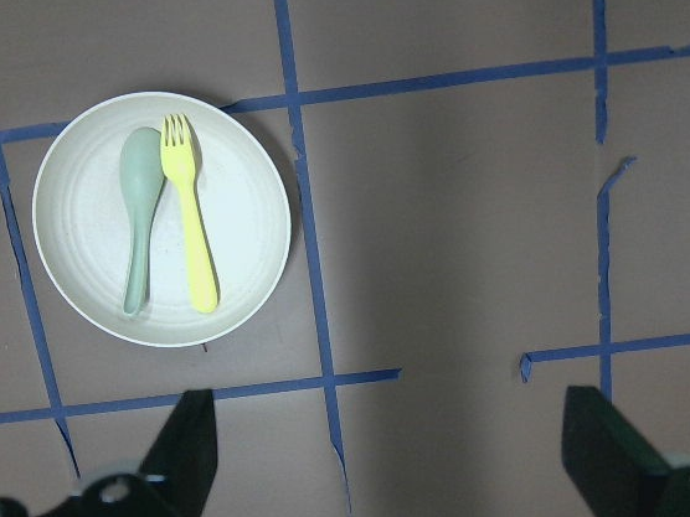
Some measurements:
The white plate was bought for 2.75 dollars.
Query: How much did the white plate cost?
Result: 2.75 dollars
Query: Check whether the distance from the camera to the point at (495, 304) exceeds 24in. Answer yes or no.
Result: No.
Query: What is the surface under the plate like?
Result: It is a flat grey-brown surface marked with lines of blue tape.
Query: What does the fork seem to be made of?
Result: Yellow plastic
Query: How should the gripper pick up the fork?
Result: Grip it gently around the middle of its handle and lift it straight up.
